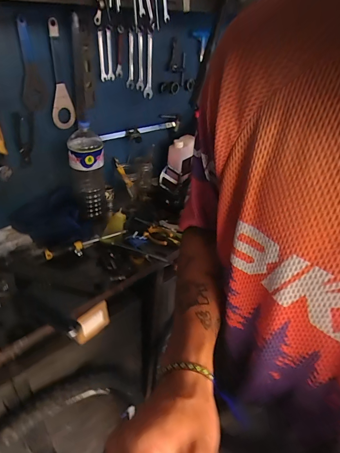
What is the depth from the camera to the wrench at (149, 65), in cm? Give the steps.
Opposite edges: (148, 30), (148, 99)
Real size parallel to the image plane ≈ 23.6 cm
Apparent size = 99 - 30 = 69 px
Focal length ≈ 300 px
Depth = focal length * real size / apparent size = 300 * 23.6 / 69 = 102.6 cm
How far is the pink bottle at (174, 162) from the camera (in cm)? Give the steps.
Opposite edges: (187, 134), (170, 189)
Real size parallel to the image plane ≈ 22.6 cm
Apparent size = sqrt((187 - 170)^2 + (189 - 134)^2) = 58 px
Depth = focal length * real size / apparent size = 300 * 22.6 / 58 = 116.9 cm
